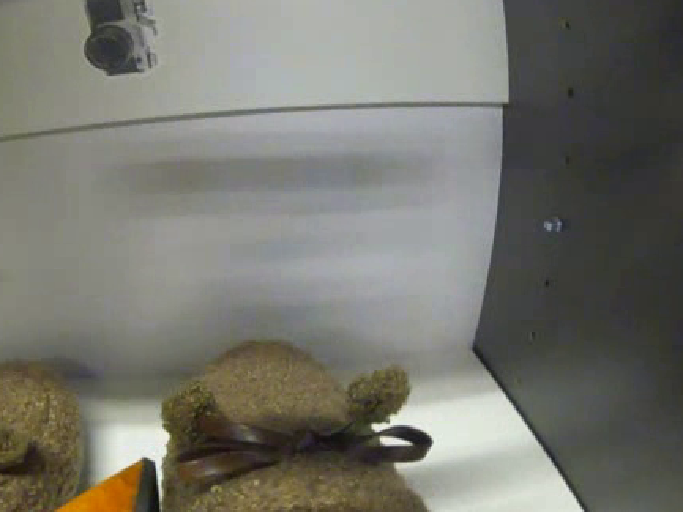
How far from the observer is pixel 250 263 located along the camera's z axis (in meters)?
0.250

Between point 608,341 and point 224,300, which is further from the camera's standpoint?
point 224,300

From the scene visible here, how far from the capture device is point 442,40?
0.223 meters

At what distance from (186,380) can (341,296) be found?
0.101 metres

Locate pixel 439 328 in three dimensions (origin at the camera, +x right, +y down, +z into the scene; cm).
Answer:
(5.8, 4.7, 29.5)

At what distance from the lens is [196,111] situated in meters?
0.213

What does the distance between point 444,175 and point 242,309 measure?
5.05 inches

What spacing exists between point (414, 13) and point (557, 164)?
100 millimetres

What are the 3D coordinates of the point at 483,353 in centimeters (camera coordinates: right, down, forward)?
(8.7, 6.4, 29.5)

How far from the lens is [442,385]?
273 mm

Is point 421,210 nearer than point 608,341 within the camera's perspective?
No

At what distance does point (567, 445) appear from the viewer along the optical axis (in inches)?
8.08

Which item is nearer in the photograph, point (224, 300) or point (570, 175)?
point (570, 175)

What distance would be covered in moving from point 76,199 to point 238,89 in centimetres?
9.7

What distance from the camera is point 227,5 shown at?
0.198 m

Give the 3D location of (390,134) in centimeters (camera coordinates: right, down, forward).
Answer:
(2.5, -6.4, 23.7)

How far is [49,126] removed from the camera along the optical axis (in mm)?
200

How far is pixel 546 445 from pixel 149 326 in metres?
0.215

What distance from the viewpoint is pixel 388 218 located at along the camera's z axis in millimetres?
256

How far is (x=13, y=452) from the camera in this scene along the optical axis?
5.23 inches

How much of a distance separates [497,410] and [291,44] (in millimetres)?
224
